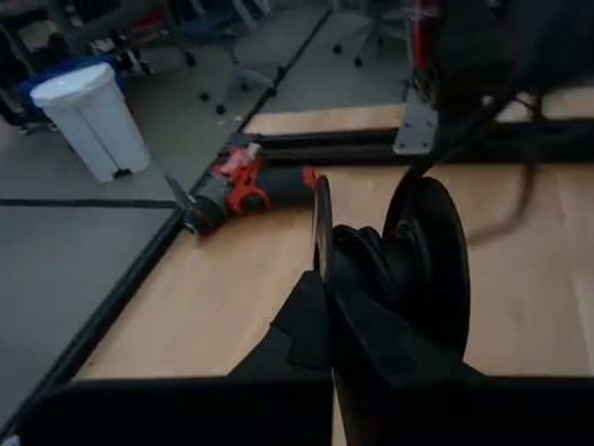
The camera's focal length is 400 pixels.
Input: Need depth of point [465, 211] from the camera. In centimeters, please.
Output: Approximately 46.4 centimeters
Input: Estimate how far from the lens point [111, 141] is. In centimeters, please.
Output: Approximately 244.6 centimeters
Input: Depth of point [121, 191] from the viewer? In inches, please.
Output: Approximately 96.4 inches
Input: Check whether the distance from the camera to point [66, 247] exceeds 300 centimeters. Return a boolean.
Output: False
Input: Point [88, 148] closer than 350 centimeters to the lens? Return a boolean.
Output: True
